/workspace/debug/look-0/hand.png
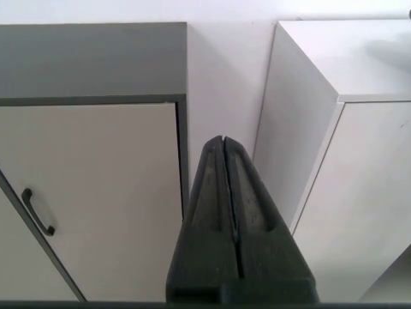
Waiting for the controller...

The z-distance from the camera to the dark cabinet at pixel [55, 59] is 42.8 centimeters.
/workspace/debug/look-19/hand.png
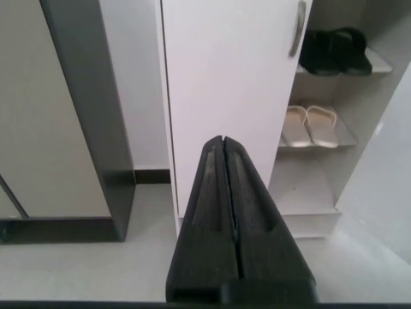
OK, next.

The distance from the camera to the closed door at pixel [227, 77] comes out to 54.2 centimeters.
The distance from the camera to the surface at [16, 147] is 62.5 centimeters.
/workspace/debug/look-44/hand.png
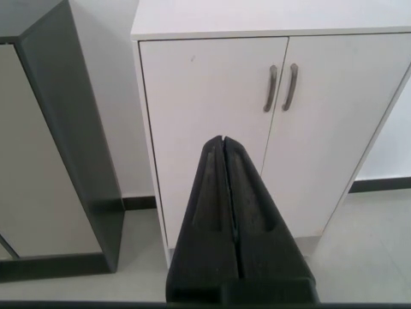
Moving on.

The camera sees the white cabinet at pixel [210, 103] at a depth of 53.5 centimeters.
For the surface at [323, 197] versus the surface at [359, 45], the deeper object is the surface at [323, 197].
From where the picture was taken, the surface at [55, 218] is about 70.4 centimeters away.
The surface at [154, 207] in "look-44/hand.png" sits 111.4 centimeters from the camera.
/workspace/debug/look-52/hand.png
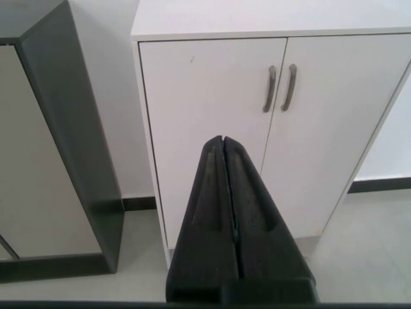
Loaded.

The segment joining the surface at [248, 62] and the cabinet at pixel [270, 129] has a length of 16.3 centimeters.
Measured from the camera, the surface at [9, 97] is 48.2 centimeters away.
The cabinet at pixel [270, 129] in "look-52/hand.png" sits 59.7 centimeters from the camera.
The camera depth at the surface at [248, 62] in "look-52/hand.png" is 49.2 centimeters.
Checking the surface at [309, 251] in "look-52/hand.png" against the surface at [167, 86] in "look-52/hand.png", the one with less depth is the surface at [167, 86] in "look-52/hand.png".
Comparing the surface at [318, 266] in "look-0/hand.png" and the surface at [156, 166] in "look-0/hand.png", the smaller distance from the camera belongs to the surface at [156, 166] in "look-0/hand.png".
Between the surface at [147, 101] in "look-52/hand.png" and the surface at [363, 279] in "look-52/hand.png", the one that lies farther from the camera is the surface at [363, 279] in "look-52/hand.png".
